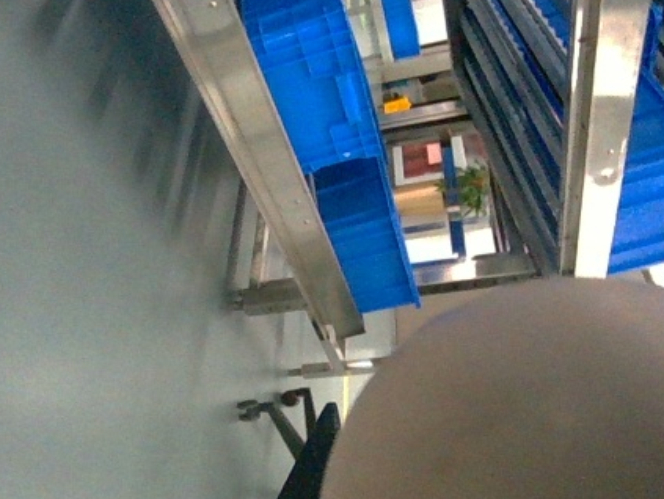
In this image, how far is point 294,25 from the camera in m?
0.990

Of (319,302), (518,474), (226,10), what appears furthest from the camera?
(319,302)

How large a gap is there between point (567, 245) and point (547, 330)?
1263mm

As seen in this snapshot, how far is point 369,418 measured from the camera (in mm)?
86

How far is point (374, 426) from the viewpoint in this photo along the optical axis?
8.4 cm

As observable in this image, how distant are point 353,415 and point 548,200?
1398mm

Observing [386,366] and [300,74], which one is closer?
[386,366]

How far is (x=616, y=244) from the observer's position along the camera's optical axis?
1301 mm

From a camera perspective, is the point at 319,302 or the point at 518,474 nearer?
the point at 518,474

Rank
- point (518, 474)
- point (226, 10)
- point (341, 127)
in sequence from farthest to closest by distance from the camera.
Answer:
point (341, 127) > point (226, 10) > point (518, 474)

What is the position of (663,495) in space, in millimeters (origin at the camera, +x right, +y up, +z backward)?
(36, -27, -68)

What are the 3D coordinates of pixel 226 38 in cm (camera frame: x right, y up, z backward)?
(-15.4, 31.0, -93.1)

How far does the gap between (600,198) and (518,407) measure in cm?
117.7

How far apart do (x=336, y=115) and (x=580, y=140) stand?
414 millimetres

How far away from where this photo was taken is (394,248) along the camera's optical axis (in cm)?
135.4

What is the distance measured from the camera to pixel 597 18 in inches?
34.73

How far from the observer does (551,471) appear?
7.1cm

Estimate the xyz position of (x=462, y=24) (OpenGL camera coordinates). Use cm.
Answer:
(39.6, 68.6, -193.9)

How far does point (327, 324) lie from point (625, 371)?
147.8cm

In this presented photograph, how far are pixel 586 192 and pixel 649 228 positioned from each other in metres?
0.245

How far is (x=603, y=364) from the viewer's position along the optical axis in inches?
3.01

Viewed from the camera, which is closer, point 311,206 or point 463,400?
point 463,400

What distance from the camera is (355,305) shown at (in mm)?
1510
